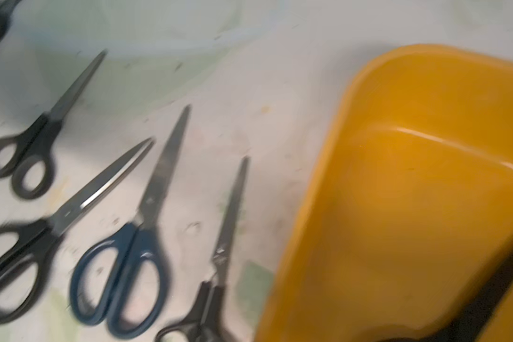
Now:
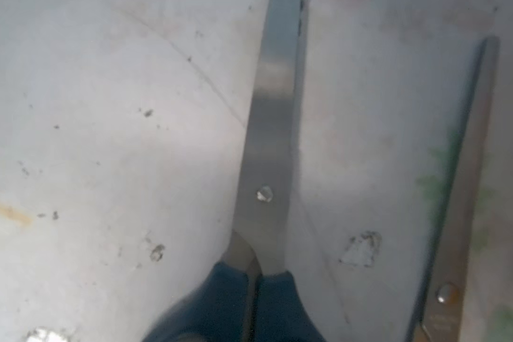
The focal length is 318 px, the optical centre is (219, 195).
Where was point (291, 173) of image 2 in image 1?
[170, 197]
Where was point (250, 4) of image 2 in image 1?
[165, 140]
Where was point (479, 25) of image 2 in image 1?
[243, 153]
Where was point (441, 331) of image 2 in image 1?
[222, 267]
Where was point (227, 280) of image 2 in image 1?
[137, 231]
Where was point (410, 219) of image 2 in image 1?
[213, 219]
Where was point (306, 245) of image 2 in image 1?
[172, 224]
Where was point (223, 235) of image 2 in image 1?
[141, 217]
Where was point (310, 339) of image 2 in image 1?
[164, 258]
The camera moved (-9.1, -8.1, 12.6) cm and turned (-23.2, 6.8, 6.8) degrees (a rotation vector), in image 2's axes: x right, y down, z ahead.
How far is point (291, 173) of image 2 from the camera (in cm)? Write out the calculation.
Match in image 1: (170, 197)
Lens distortion: small
Without the rotation = (170, 197) rotated by (23.2, -6.8, -6.8) degrees = (117, 69)
Disparity in x = 117 - 291 = -174 px
Pixels from centre = 117 - 219 = -102 px
Depth = (focal length × move right - pixels from centre × move ahead) / disparity = (318 × (-9.1) - (-102) × 12.6) / (-174) = (-2893.8 - (-1285.2)) / (-174) = -1608.6 / (-174) = 9.2 cm
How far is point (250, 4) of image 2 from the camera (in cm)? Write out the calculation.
Match in image 1: (165, 140)
Lens distortion: small, but non-square pixels can throw off triangulation
Depth by eye ≈ 8.8 cm
